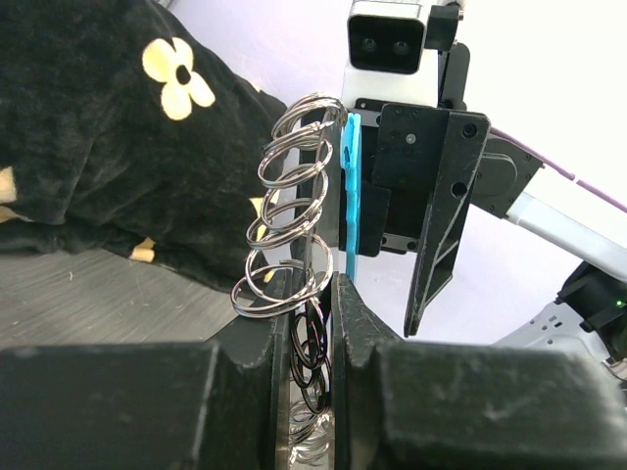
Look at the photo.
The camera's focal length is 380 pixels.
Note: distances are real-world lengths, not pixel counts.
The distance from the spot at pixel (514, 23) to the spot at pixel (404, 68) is 54.7 centimetres.
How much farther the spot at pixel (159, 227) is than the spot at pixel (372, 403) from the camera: 47.3 centimetres.
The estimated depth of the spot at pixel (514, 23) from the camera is 62.8 centimetres.
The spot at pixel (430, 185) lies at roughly 23.0 centimetres from the camera.
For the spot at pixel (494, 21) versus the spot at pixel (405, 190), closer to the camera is the spot at pixel (405, 190).
